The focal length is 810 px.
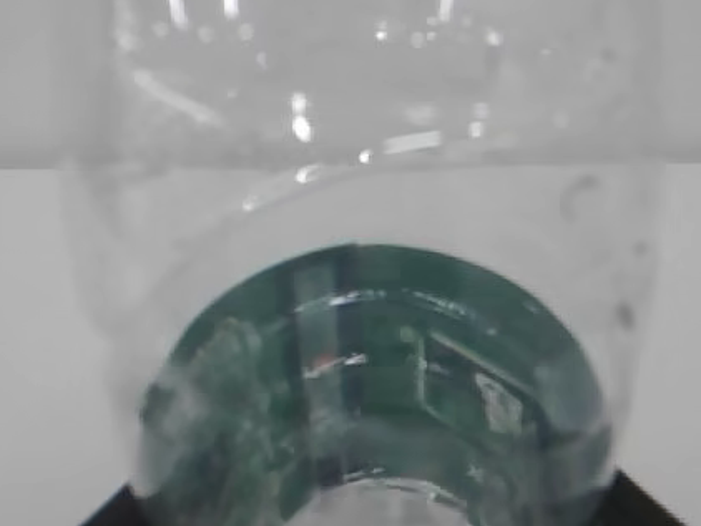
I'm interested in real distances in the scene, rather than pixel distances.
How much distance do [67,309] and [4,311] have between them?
0.093 feet

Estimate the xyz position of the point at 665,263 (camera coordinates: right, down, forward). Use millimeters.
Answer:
(133, 0, 340)

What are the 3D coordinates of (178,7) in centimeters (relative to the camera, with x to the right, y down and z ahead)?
(-8.7, -13.0, 42.3)

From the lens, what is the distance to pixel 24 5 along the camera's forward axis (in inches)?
17.86

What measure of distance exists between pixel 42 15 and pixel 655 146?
333 millimetres

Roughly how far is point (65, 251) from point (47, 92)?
12.4cm

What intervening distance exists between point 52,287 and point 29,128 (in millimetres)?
161

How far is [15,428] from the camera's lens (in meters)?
0.296

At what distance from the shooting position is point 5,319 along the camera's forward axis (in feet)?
1.178

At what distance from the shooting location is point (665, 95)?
401 millimetres

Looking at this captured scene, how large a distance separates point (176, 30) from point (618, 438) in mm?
298

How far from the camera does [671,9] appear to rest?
38.0cm

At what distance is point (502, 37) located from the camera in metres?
0.400

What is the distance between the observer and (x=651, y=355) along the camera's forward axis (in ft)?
0.952

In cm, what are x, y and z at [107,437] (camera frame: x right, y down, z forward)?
(-8.5, 6.1, 28.7)

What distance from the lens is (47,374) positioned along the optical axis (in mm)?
322

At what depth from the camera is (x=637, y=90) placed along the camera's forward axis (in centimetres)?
40.1

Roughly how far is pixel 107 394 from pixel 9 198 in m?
0.202
